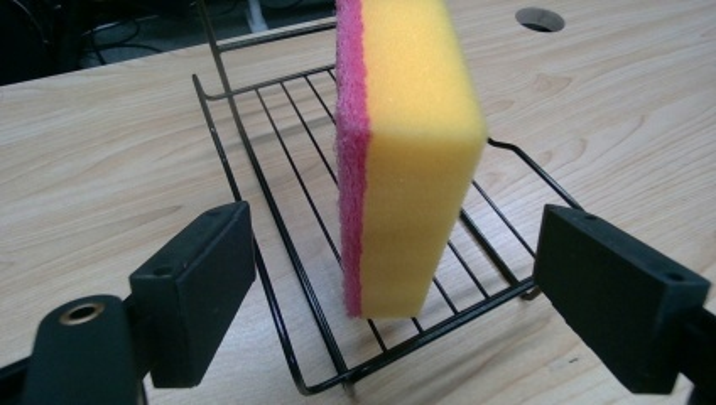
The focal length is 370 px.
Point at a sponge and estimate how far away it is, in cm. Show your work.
Pixel: (411, 137)
Opposite edges: (338, 158), (477, 158)
Span in pixels = 477 - 338 = 139 px
Real span ~ 2.9 cm
Depth = focal length * real span / span in pixels = 370 * 2.9 / 139 = 7.7 cm
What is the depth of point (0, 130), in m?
0.262
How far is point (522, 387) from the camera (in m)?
0.176
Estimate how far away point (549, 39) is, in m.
0.354
